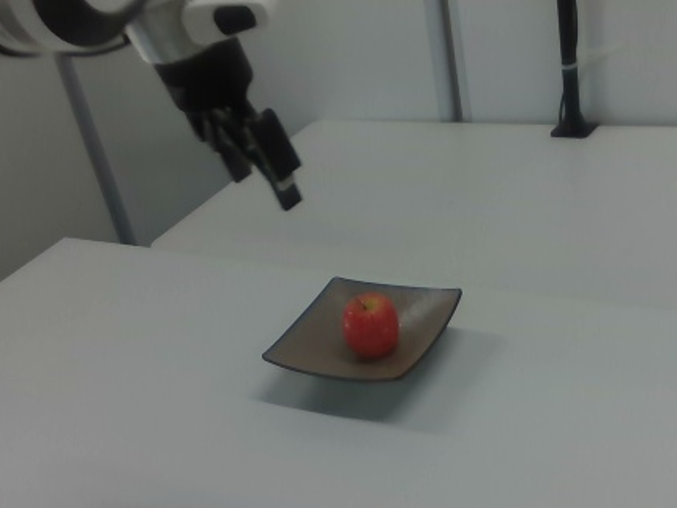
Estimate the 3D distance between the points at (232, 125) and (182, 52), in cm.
8.4
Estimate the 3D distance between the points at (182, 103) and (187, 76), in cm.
3.1
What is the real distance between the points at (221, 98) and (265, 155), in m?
0.060
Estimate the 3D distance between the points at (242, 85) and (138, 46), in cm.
9.1
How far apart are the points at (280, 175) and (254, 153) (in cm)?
3.6
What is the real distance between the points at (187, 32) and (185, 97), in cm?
6.3
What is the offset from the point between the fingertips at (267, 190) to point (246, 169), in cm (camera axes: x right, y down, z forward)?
-2.3, -2.4, 2.8
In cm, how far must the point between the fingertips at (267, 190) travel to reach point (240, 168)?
4.5
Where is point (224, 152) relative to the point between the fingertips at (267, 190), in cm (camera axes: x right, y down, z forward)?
-4.2, -3.7, 0.6
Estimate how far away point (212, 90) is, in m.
0.805
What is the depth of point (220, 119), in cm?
85.0
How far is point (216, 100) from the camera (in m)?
0.811
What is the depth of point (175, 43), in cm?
76.7
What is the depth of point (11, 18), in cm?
67.2
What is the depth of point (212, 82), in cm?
80.0
